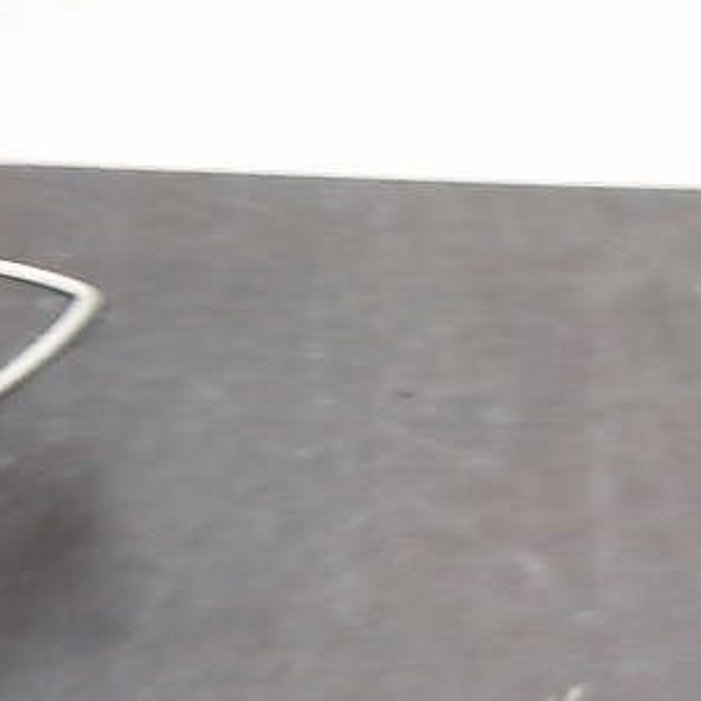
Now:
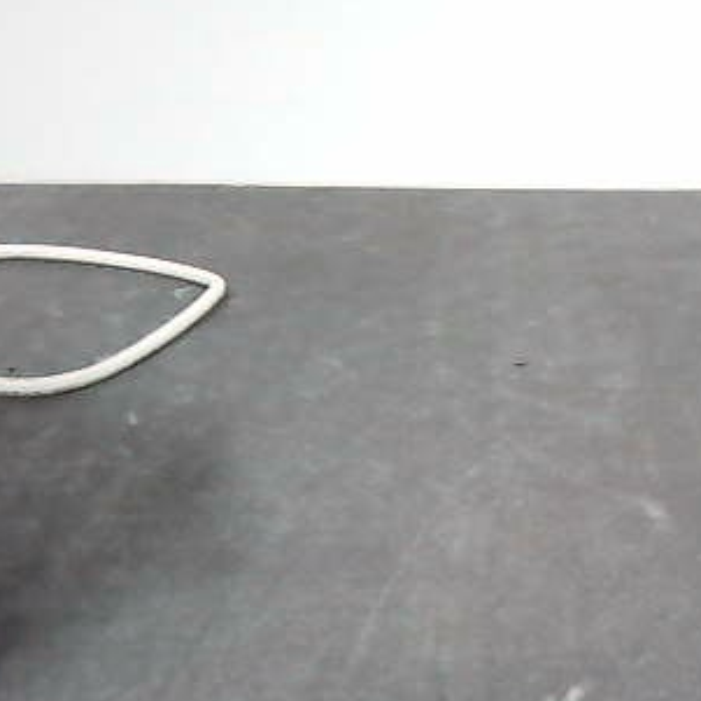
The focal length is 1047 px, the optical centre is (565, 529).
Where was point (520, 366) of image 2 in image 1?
[404, 397]
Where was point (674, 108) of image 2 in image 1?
[559, 107]
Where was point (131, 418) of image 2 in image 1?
[1, 459]
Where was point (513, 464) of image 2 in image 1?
[397, 512]
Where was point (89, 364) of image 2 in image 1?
out of view
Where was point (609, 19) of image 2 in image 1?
[493, 16]
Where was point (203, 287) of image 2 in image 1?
[71, 298]
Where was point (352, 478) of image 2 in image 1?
[236, 530]
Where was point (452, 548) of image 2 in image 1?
[338, 609]
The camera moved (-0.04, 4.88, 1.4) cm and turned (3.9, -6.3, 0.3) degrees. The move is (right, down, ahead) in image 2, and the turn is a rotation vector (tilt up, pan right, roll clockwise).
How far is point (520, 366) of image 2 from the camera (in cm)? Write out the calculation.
Match in image 1: (404, 397)
Lens distortion: small
With the camera's turn undone = (404, 397) rotated by (-3.9, 6.3, -0.3) degrees = (521, 471)
Shift in y = 471 − 366 = 105 px
Pixels from centre = 471 − 529 = -58 px
Depth = (focal length × move down − pixels from centre × move ahead) / shift = (1047 × 4.88 − (-58) × 1.4) / 105 = (5109.36 − (-81.2)) / 105 = 5190.56 / 105 = 49.4 cm
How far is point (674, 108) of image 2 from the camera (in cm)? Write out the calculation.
Match in image 1: (559, 107)
Lens distortion: small
With the camera's turn undone = (559, 107) rotated by (-3.9, 6.3, -0.3) degrees = (671, 186)
Shift in y = 186 − 108 = 78 px
Pixels from centre = 186 − 529 = -343 px
Depth = (focal length × move down − pixels from centre × move ahead) / shift = (1047 × 4.88 − (-343) × 1.4) / 78 = (5109.36 − (-480.2)) / 78 = 5589.56 / 78 = 71.7 cm
